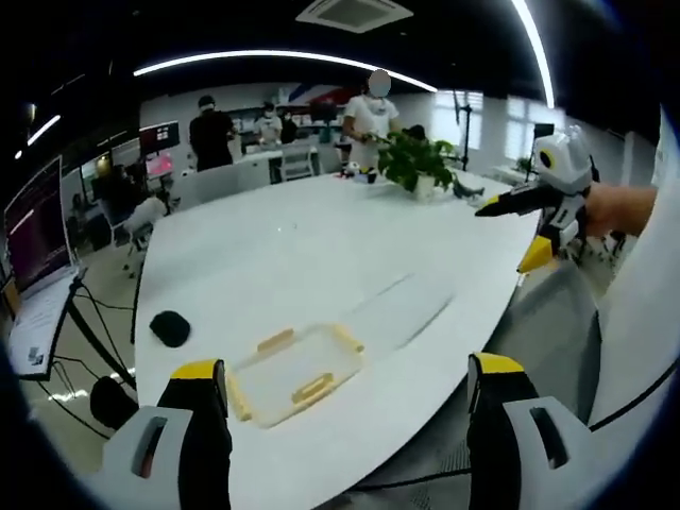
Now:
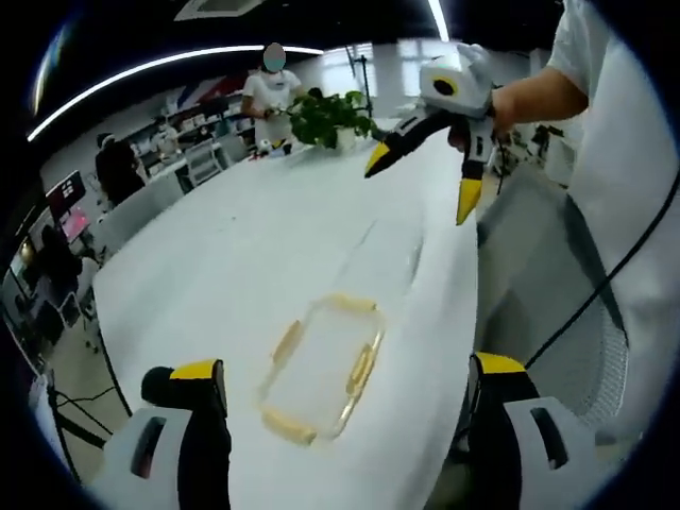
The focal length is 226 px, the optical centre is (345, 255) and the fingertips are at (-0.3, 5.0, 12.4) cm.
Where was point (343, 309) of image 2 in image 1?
[334, 340]
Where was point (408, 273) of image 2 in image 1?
[411, 332]
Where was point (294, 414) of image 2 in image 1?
[246, 394]
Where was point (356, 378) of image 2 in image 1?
[305, 394]
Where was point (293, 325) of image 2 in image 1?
[286, 331]
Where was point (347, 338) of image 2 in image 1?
[320, 362]
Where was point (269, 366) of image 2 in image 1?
[253, 352]
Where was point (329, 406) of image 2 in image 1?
[276, 403]
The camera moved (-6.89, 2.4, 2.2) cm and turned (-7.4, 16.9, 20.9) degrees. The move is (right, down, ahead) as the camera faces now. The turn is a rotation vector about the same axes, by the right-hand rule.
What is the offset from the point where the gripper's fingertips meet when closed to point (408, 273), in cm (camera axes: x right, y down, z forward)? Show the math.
In image 1: (411, 332)
Lens distortion: too large to triangulate
Depth ≈ 34.8 cm
Right of the camera ≈ 10.0 cm
Down from the camera ≈ 2.8 cm
Offset = (right, down, depth) − fingertips = (10.0, 2.8, 34.8) − (-0.3, 5.0, 12.4) = (10.3, -2.2, 22.4) cm
Between the fingers? no
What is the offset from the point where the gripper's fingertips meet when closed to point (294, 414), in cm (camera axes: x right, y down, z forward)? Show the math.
In image 1: (246, 394)
Lens distortion: large, but it has little effect on this depth
Without the rotation = (246, 394) rotated by (7.4, -16.9, -20.9) degrees = (227, 413)
Disparity in x = 227 − 294 = -67 px
Pixels from centre = 227 − 345 = -118 px
Depth = (focal length × move right − pixels from centre × move ahead) / disparity = (226 × (-6.89) − (-118) × 2.2) / (-67) = (-1557.14 − (-259.6)) / (-67) = -1297.54 / (-67) = 19.4 cm
Right of the camera ≈ -5.5 cm
Down from the camera ≈ 17.0 cm
Offset = (right, down, depth) − fingertips = (-5.5, 17.0, 19.4) − (-0.3, 5.0, 12.4) = (-5.2, 12.0, 7.0) cm
Between the fingers? no
